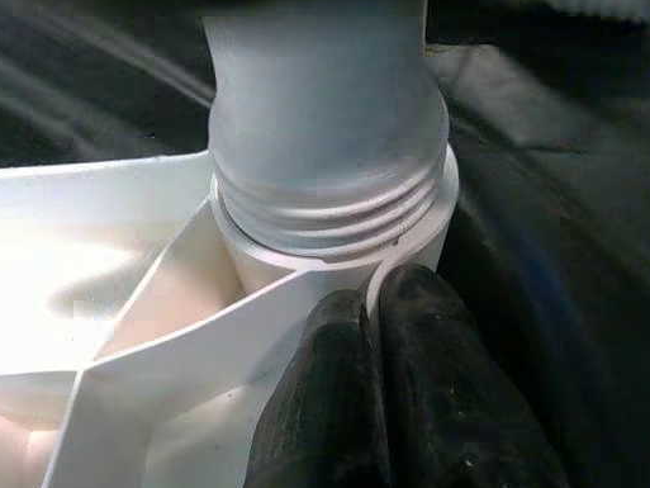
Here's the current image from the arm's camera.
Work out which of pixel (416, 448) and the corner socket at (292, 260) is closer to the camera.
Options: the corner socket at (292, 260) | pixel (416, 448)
pixel (416, 448)
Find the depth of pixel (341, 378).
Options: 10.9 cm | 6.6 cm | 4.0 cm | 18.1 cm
6.6 cm
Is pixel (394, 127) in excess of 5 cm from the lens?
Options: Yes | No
Yes
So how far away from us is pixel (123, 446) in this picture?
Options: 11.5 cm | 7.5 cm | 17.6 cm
11.5 cm
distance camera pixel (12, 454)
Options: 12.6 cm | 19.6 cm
12.6 cm
